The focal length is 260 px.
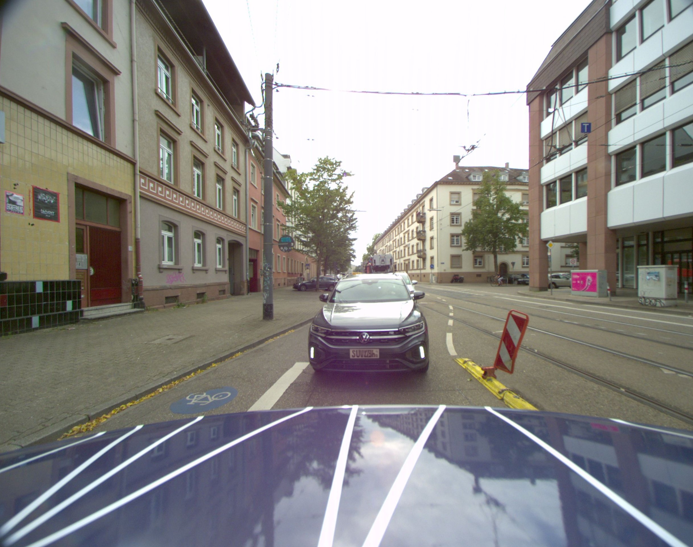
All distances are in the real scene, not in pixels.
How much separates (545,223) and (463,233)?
53.1ft

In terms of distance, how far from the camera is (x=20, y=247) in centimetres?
594

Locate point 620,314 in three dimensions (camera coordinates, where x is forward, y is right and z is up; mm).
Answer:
(9621, 10692, -1609)

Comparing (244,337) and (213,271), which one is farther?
(213,271)

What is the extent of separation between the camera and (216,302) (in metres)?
14.2

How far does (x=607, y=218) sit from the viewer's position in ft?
45.0

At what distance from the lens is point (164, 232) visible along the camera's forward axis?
11199mm

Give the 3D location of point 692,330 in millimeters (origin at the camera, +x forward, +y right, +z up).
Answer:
(6781, 9660, -1590)

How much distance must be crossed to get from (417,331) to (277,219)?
85.7ft

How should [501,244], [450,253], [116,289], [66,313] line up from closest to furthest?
[66,313]
[116,289]
[501,244]
[450,253]

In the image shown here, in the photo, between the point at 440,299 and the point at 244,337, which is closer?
the point at 244,337

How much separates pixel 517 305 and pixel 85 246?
697 inches

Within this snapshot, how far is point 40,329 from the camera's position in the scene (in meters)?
6.16

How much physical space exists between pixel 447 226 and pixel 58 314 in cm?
3951

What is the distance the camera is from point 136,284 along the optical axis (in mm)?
8722

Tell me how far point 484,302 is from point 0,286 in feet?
55.4

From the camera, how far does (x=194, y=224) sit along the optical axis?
1259 cm

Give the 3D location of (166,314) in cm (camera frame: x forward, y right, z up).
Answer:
(983, -665, -152)

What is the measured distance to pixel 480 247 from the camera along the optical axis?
38.1 m

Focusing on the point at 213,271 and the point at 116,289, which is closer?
the point at 116,289

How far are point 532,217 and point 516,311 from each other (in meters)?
12.8

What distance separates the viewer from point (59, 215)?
6709 mm

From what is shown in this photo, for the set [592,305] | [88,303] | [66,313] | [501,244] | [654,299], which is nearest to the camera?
[66,313]
